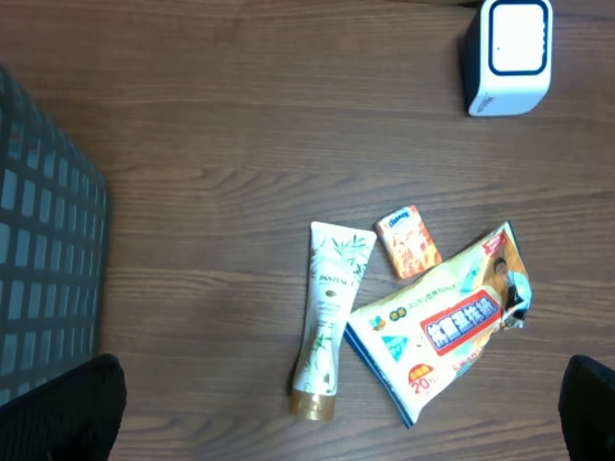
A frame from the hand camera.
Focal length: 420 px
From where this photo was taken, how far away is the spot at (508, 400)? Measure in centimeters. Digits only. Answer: 47.2
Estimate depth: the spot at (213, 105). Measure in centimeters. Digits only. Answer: 52.9
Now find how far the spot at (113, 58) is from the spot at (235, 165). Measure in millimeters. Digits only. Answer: 210
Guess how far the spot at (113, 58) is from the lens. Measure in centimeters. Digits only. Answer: 53.8
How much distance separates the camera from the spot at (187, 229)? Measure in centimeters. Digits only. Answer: 50.1
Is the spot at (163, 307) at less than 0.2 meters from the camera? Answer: no
